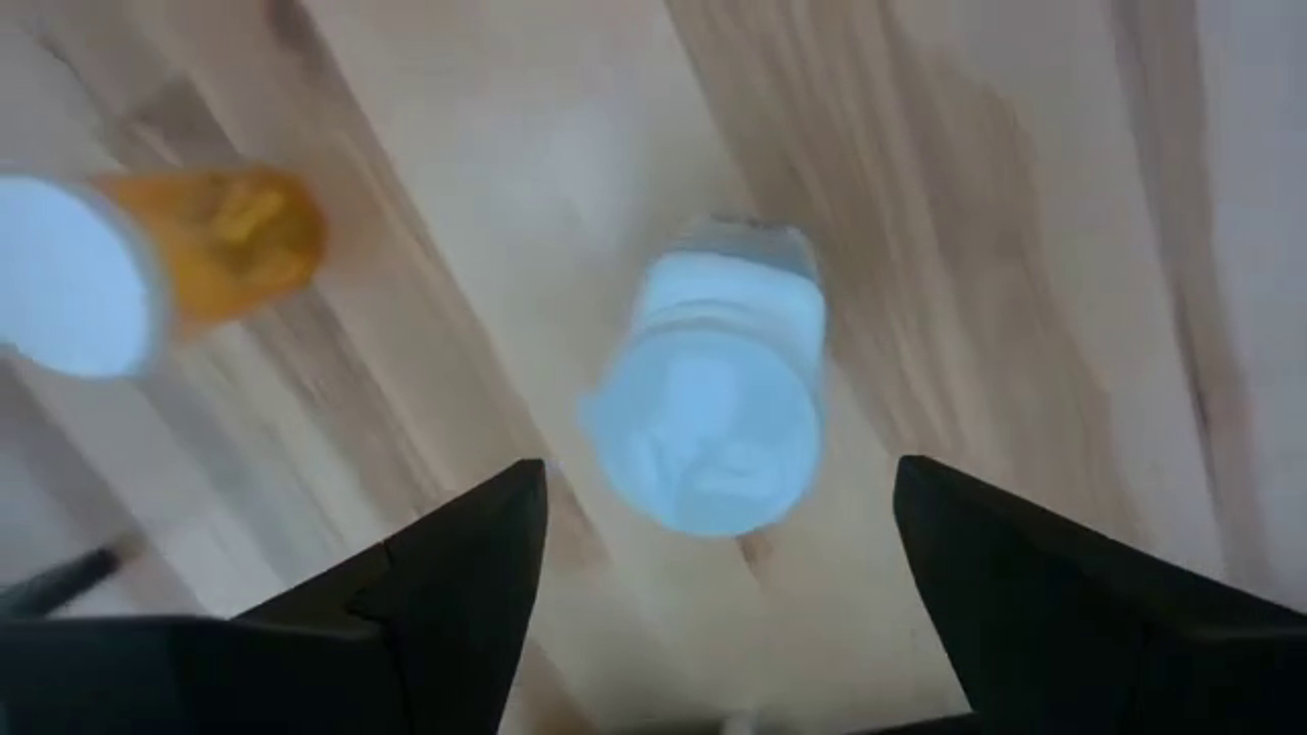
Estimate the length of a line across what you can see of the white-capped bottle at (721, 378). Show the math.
Physical size ≈ 3.5 cm
Opposite edges: (603, 376), (824, 380)
Apparent size = √((824 - 603)² + (380 - 376)²) = 221 px
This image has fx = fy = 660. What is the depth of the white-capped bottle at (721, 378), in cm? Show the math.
Depth = focal length × physical size / apparent size = 660 × 3.5 / 221 = 10.5 cm
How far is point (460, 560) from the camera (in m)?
0.072
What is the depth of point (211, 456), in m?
0.234
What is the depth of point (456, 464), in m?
0.219
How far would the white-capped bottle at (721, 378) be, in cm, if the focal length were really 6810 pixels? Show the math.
Depth = focal length × physical size / apparent size = 6810 × 3.5 / 221 = 107.9 cm
